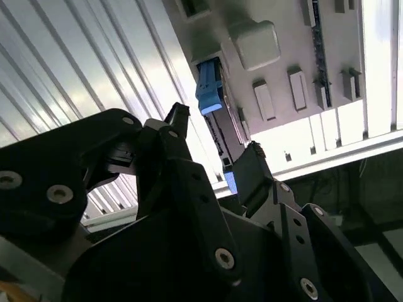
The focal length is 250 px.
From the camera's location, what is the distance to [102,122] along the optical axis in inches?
3.73

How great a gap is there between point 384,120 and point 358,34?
5.53 inches

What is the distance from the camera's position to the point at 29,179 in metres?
0.06

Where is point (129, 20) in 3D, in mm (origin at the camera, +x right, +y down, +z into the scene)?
(-88, -161, 307)

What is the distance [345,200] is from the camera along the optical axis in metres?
1.55

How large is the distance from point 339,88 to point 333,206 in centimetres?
147.1

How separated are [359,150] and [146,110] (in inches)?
13.48

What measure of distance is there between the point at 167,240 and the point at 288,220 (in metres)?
0.05

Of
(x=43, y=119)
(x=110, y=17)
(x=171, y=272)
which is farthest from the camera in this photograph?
(x=43, y=119)

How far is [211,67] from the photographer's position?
10.43 inches

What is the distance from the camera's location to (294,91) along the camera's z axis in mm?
332

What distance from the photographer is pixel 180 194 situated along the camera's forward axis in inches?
3.15

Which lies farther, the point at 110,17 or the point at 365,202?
the point at 365,202

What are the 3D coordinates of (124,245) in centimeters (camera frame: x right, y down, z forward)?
(-1.9, 2.4, 6.3)

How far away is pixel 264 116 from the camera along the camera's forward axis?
1.146 feet

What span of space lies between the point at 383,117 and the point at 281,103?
0.523ft

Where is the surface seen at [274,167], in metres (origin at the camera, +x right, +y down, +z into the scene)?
(0.125, 0.029, 0.421)

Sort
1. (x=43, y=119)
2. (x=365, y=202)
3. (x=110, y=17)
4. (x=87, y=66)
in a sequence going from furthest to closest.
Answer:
(x=365, y=202), (x=43, y=119), (x=87, y=66), (x=110, y=17)

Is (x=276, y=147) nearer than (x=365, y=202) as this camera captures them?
Yes

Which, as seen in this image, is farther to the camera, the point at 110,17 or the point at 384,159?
the point at 384,159

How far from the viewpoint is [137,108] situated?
1.219 feet

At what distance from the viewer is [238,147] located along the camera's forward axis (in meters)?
0.22

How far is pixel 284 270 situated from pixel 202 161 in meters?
0.35
